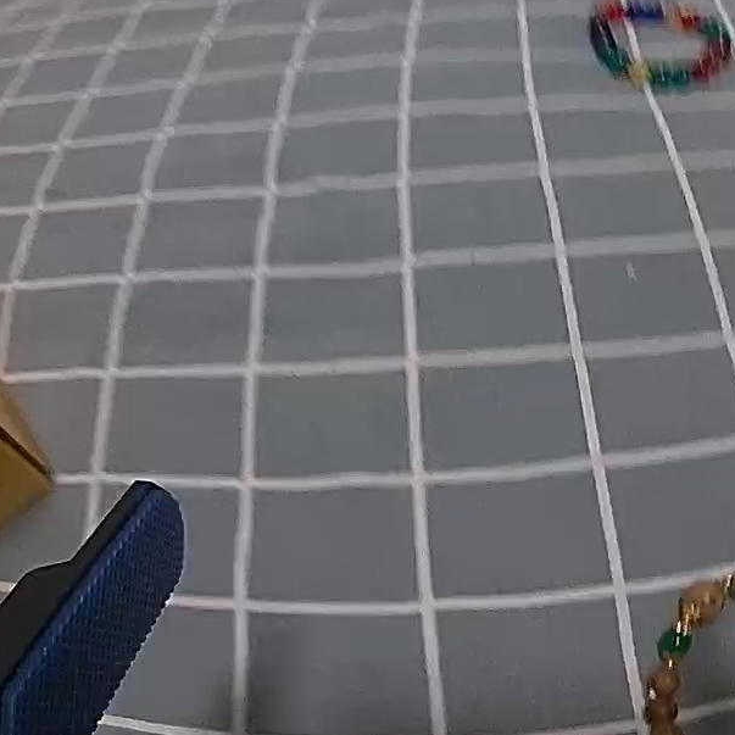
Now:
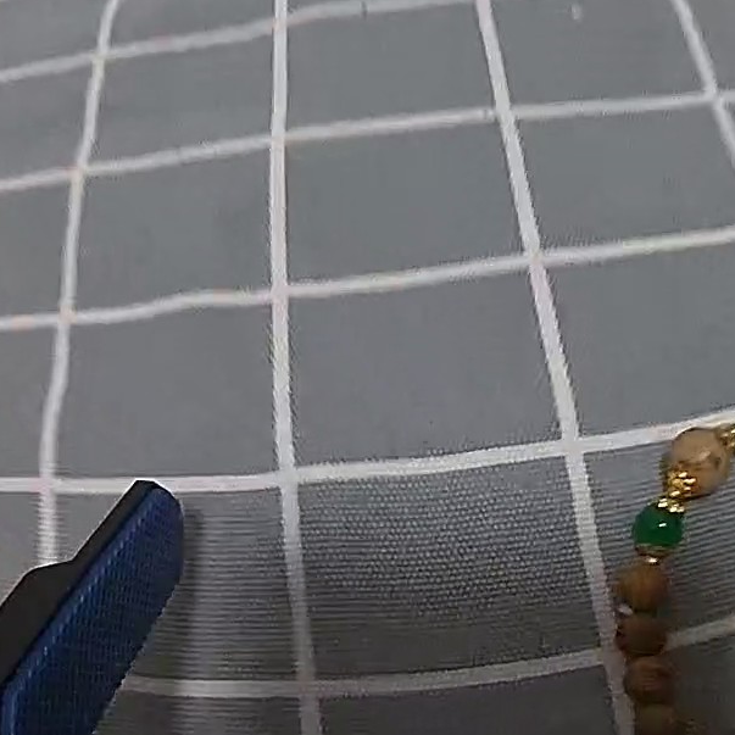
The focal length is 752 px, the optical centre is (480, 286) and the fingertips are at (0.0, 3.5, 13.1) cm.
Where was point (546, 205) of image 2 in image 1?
[605, 420]
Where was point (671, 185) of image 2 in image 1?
[693, 405]
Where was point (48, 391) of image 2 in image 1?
[237, 536]
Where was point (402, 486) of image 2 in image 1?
[504, 613]
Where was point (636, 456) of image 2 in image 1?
[662, 596]
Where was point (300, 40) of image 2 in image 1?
[424, 281]
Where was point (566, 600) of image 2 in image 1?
[611, 688]
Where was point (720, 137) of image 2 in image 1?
[731, 367]
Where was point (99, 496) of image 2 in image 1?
[282, 613]
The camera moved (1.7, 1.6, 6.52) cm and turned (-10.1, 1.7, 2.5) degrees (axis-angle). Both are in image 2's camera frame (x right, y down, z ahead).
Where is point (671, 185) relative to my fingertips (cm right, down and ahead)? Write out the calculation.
Match in image 1: (693, 405)
Lens distortion: too large to triangulate
Estimated depth ~ 15.2 cm
Right of the camera ~ 4.0 cm
Down from the camera ~ -2.1 cm
From the fingertips = (right, down, depth) - fingertips = (4.0, -2.1, 15.2) - (0.0, 3.5, 13.1) = (4.0, -5.6, 2.1) cm
Would the fingertips close on that exact spot? no
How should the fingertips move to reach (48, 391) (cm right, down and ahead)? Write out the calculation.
Match in image 1: (237, 536)
Lens distortion: too large to triangulate
Estimated depth ~ 13.2 cm
Right of the camera ~ -8.7 cm
Down from the camera ~ 2.1 cm
From the fingertips = (right, down, depth) - fingertips = (-8.7, 2.1, 13.2) - (0.0, 3.5, 13.1) = (-8.7, -1.4, 0.1) cm
Would the fingertips close on that exact spot? no
